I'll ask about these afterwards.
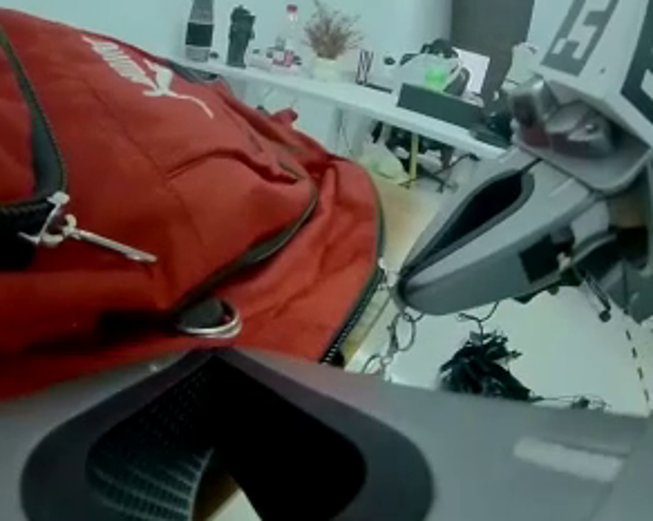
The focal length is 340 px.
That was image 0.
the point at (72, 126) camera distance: 0.10 m
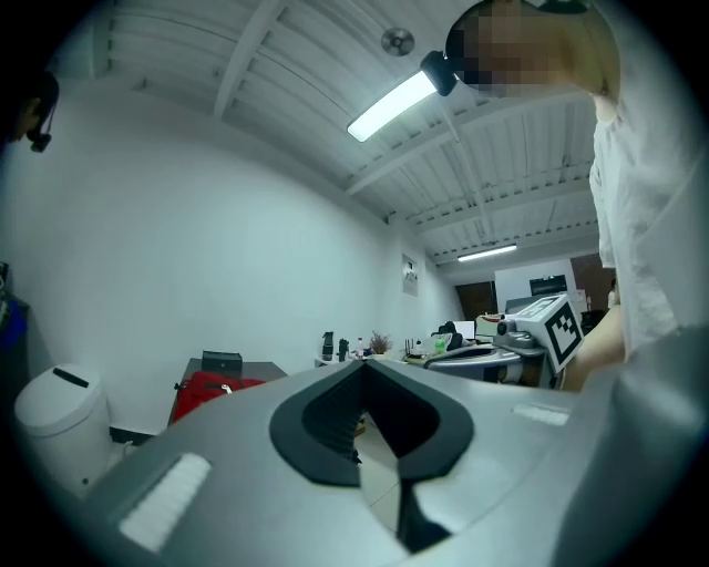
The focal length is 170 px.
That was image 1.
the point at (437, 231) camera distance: 2.76 m
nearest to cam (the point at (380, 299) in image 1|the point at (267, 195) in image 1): the point at (267, 195) in image 1
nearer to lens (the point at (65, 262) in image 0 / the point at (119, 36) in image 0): the point at (65, 262) in image 0
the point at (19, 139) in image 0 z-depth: 0.07 m
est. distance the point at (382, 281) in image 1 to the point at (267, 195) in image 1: 1.70 m
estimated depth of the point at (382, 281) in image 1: 2.29 m
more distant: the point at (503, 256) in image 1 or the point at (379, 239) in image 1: the point at (503, 256) in image 1
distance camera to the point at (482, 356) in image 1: 0.16 m
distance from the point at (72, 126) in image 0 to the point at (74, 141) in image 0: 0.01 m
